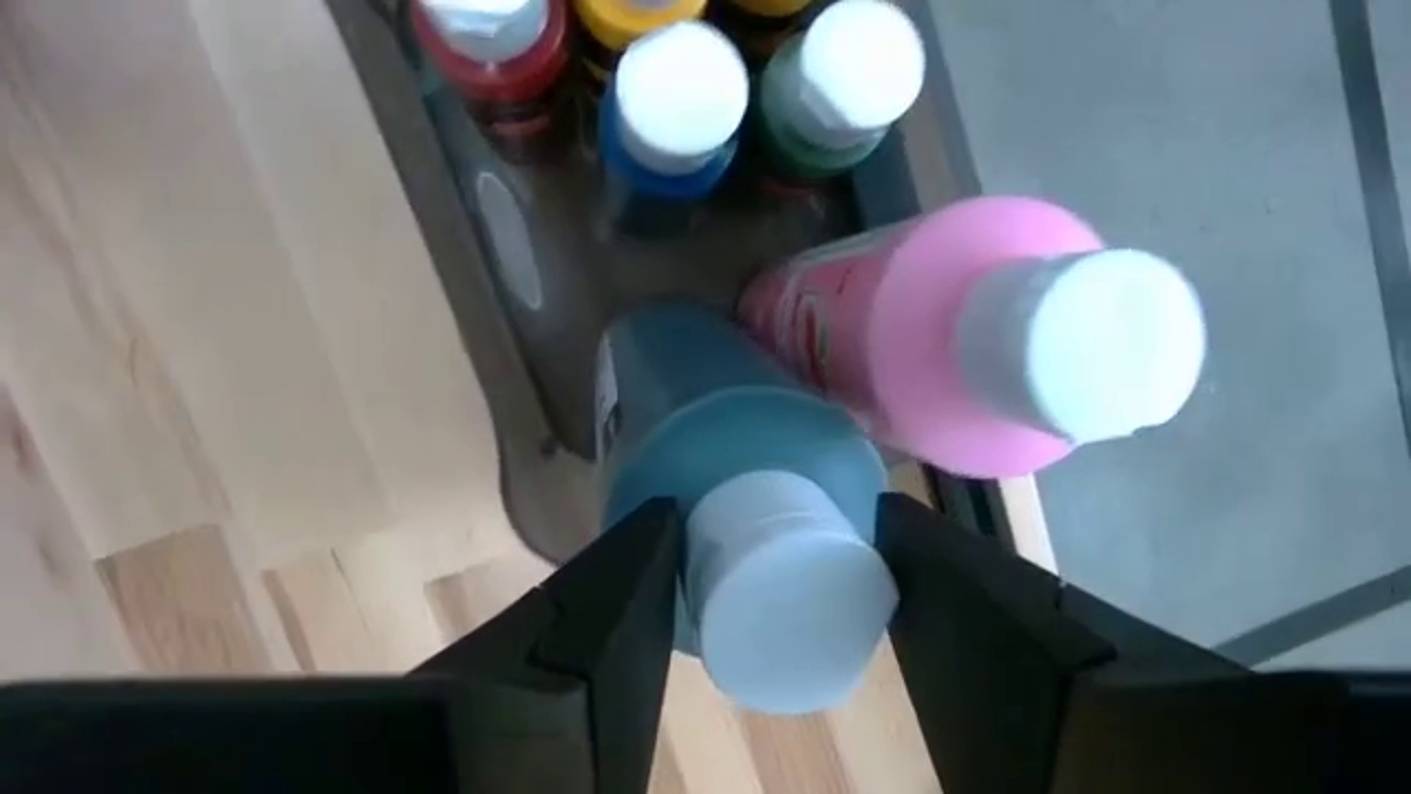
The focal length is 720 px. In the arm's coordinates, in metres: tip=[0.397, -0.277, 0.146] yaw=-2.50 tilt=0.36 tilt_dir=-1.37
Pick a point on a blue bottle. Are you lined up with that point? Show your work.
Blue bottle: at (722, 440)
Where the gripper would land: (789, 522)
Offset right in the image ≈ -0.010 m
Offset up in the image ≈ 0.013 m
Image right, in the arm's axes = (cos(yaw), sin(yaw)) = (cos(-2.50), sin(-2.50)) = (-0.801, -0.598)
Image up, in the arm's axes = (-sin(yaw), cos(yaw)) = (0.598, -0.801)
Move = offset right × image right + offset up × image up = -0.010 × (-0.801, -0.598) + 0.013 × (0.598, -0.801) = (0.016, -0.004) m
New position = tip + move = (0.397, -0.277) + (0.016, -0.004) = (0.413, -0.281) m
Distance to move = √(0.016² + (-0.004)²) = 0.016 m
Lined up (within 0.02 m)? 0.016 < 0.02, so yes
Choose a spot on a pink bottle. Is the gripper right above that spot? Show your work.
Pink bottle: at (1002, 340)
Where the gripper would land: (789, 522)
Offset right in the image ≈ 0.030 m
Offset up in the image ≈ 0.028 m
Image right, in the arm's axes = (cos(yaw), sin(yaw)) = (cos(-2.50), sin(-2.50)) = (-0.801, -0.598)
Image up, in the arm's axes = (-sin(yaw), cos(yaw)) = (0.598, -0.801)
Move = offset right × image right + offset up × image up = 0.030 × (-0.801, -0.598) + 0.028 × (0.598, -0.801) = (-0.007, -0.040) m
New position = tip + move = (0.397, -0.277) + (-0.007, -0.040) = (0.390, -0.317) m
Distance to move = √((-0.007)² + (-0.040)²) = 0.041 m
Lined up (within 0.02 m)? 0.041 ≥ 0.02, so no
